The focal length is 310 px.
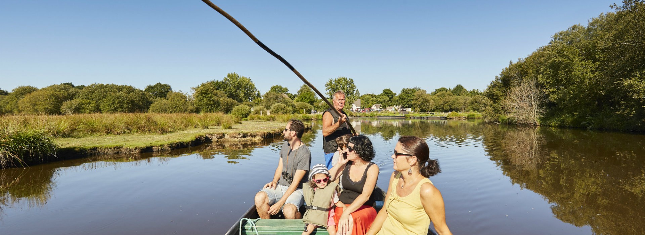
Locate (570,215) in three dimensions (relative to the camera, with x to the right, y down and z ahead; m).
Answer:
(4.39, 1.73, 5.39)

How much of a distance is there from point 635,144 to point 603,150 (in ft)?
12.0

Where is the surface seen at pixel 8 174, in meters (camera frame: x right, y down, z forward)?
(-8.63, 1.56, 8.40)

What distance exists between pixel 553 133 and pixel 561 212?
20857 millimetres

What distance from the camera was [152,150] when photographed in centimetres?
1241

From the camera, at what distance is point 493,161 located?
11055 mm

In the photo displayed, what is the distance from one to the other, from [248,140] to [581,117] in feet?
91.9

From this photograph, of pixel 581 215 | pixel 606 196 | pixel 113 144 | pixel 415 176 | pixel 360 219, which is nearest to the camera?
pixel 415 176

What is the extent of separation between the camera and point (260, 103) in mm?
57938

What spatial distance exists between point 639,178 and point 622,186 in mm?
1497

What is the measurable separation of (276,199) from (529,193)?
602cm

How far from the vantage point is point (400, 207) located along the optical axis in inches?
96.0

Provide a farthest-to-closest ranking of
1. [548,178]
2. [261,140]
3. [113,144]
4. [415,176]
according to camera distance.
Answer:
[261,140] > [113,144] > [548,178] > [415,176]

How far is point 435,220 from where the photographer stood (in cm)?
219

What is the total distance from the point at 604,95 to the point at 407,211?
3057 cm

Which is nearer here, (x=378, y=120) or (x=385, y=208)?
(x=385, y=208)

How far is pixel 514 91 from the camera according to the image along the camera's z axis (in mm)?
35500

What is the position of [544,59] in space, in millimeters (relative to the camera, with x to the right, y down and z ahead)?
(23525, -6180, 32375)

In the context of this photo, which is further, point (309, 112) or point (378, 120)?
point (309, 112)

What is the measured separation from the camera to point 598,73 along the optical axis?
22.2m

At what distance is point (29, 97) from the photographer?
43688mm

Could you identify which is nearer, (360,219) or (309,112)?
(360,219)

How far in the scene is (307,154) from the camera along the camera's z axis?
412cm
